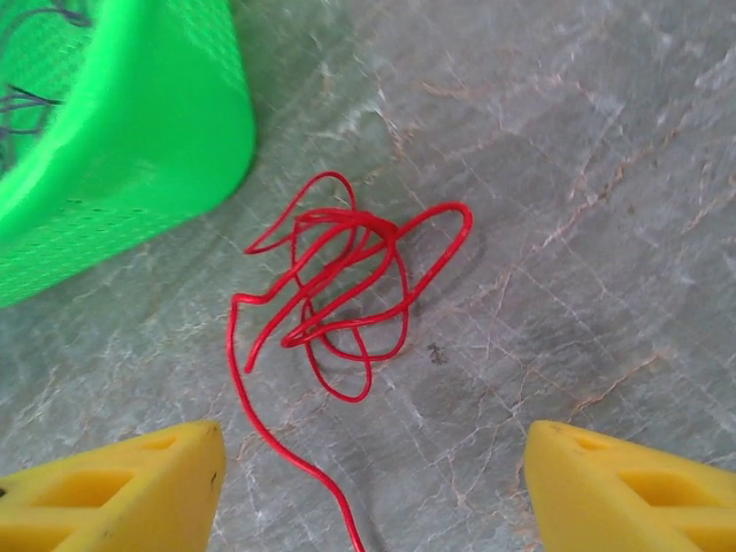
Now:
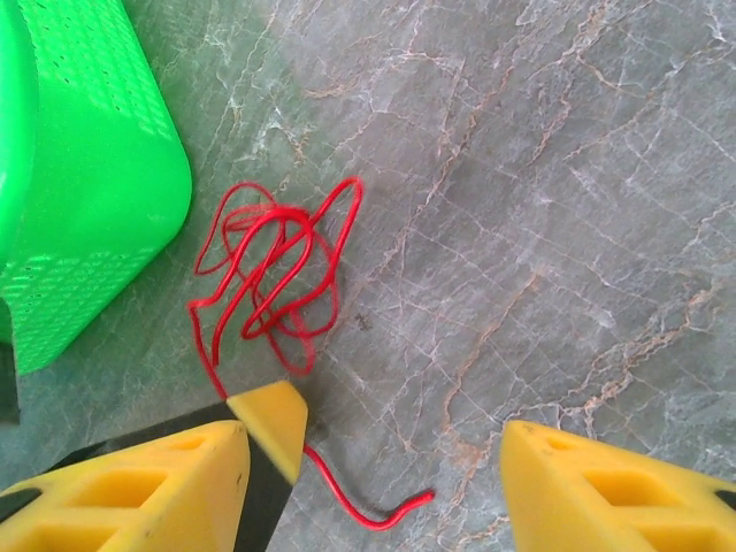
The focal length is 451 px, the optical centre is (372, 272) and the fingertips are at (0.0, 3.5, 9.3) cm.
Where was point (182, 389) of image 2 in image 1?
[185, 371]
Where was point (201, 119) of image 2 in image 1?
[279, 75]
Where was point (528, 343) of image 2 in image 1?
[632, 425]
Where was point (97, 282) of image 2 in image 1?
[116, 236]
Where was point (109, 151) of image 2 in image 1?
[193, 93]
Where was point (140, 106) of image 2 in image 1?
[222, 48]
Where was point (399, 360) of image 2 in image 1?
[472, 406]
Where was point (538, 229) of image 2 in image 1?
[671, 308]
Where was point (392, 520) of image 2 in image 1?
out of view
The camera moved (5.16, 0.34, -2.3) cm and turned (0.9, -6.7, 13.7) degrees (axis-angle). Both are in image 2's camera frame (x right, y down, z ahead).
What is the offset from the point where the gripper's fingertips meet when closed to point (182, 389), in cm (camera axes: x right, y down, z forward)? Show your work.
Match in image 1: (185, 371)
Lens distortion: small
With the camera's turn undone = (185, 371) rotated by (-0.9, 6.7, -13.7) degrees = (271, 409)
Shift in x = 271 - 182 = 89 px
Pixels from centre = 271 - 372 = -101 px
Depth = (focal length × move right - pixels from centre × move ahead) / shift = (451 × 5.16 - (-101) × (-2.3)) / 89 = (2327.16 - 232.3) / 89 = 2094.86 / 89 = 23.5 cm
Right of the camera = (x - centre x) × depth / focal length = (182 - 372) × 23.5 / 451 = -9.9 cm
Down from the camera = (y - centre y) × depth / focal length = (389 - 272) × 23.5 / 451 = 6.1 cm
Offset = (right, down, depth) - fingertips = (-9.9, 6.1, 23.5) - (0.0, 3.5, 9.3) = (-9.9, 2.6, 14.2) cm
Between the fingers? no
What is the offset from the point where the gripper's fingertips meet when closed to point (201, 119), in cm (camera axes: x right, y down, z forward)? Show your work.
Match in image 1: (279, 75)
Lens distortion: small
With the camera's turn undone = (279, 75) rotated by (-0.9, 6.7, -13.7) degrees = (291, 108)
Shift in x = 291 - 201 = 90 px
Pixels from centre = 291 - 372 = -81 px
Depth = (focal length × move right - pixels from centre × move ahead) / shift = (451 × 5.16 - (-81) × (-2.3)) / 90 = (2327.16 - 186.3) / 90 = 2140.86 / 90 = 23.8 cm
Right of the camera = (x - centre x) × depth / focal length = (201 - 372) × 23.8 / 451 = -9.0 cm
Down from the camera = (y - centre y) × depth / focal length = (119 - 272) × 23.8 / 451 = -8.1 cm
Offset = (right, down, depth) - fingertips = (-9.0, -8.1, 23.8) - (0.0, 3.5, 9.3) = (-9.0, -11.6, 14.5) cm
Between the fingers? no
